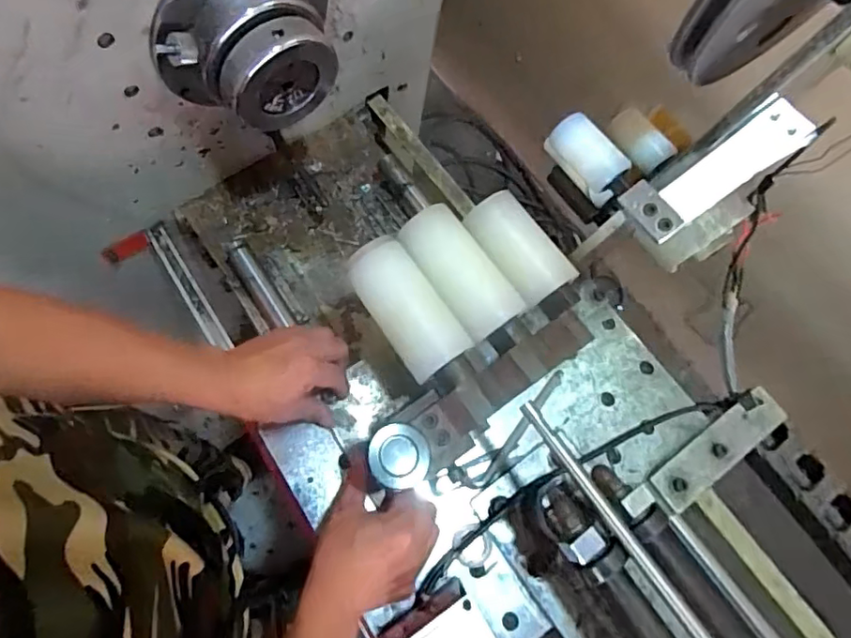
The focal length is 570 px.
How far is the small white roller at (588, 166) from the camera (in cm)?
44.4
